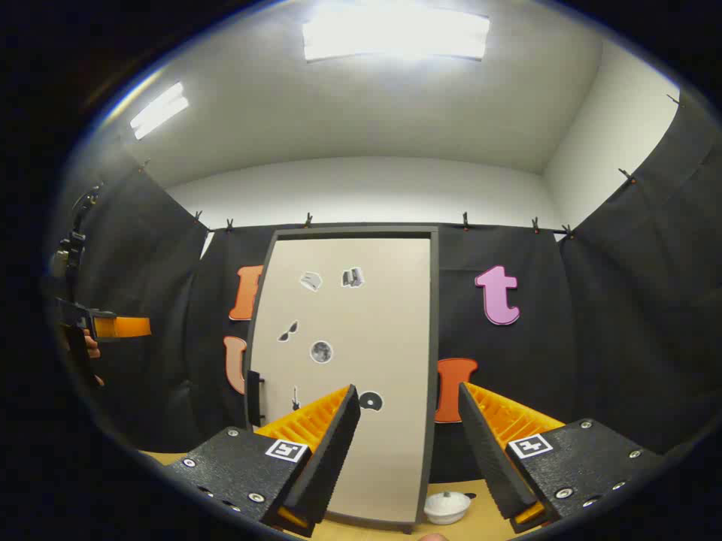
I need to know: is the point at x=370, y=309 nearer the camera than the point at x=501, y=417 is?
Options: Yes | No
No

Please tell me the depth of the cabinet located at x=350, y=361 as seen from the camera.
Options: 0.784 m | 0.423 m | 2.694 m | 1.453 m
0.423 m

Tell me which of the point at x=482, y=260 and the point at x=406, y=320 sits nearer to the lens.
Options: the point at x=482, y=260 | the point at x=406, y=320
the point at x=406, y=320

Estimate how far the point at x=370, y=309 lies from the cabinet located at x=350, y=361 in the physical scene.
Options: 0.056 m | 0.026 m | 0.121 m | 0.260 m
0.121 m

How do the point at x=408, y=355 and the point at x=274, y=295 compare, which is closer to the camera?
Options: the point at x=408, y=355 | the point at x=274, y=295
the point at x=408, y=355

I'd like the distance from the camera to the point at x=296, y=237.
Options: 1.143 m | 0.579 m
0.579 m

